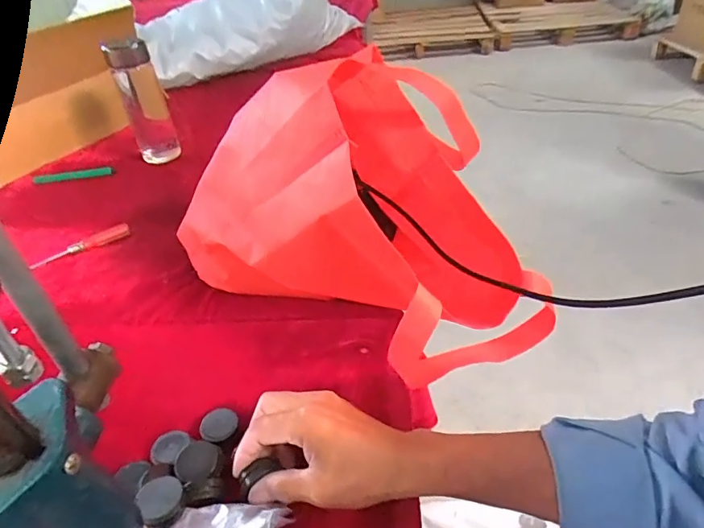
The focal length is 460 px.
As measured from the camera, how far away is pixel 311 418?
0.333m

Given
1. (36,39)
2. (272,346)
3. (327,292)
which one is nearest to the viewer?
(327,292)

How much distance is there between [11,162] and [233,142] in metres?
0.672

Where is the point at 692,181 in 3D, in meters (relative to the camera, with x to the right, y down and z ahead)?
(1.610, -0.391, 2.180)

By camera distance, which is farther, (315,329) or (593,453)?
(315,329)

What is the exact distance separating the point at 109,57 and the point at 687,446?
884 millimetres

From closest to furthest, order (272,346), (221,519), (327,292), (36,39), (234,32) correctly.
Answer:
(221,519)
(327,292)
(272,346)
(36,39)
(234,32)

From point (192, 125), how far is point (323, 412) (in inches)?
34.45

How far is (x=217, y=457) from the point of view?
376 millimetres

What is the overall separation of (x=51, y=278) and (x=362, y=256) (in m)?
0.478

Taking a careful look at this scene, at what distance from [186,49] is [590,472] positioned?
1247 mm

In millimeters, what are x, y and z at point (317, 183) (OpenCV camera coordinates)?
(-26, -61, 349)

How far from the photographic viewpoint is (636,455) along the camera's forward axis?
12.91 inches

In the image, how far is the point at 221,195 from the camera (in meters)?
0.476

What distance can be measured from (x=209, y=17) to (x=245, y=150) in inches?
38.12

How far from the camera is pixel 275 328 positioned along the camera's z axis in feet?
1.723

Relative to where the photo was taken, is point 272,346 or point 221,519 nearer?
point 221,519

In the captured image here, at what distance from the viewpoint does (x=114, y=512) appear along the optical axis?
224 millimetres

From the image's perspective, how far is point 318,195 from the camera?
349mm

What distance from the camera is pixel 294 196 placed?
0.379 metres

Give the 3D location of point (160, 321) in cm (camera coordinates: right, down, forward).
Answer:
(-22.9, 6.9, 55.3)

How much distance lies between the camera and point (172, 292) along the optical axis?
0.575 metres

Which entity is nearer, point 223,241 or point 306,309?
point 223,241
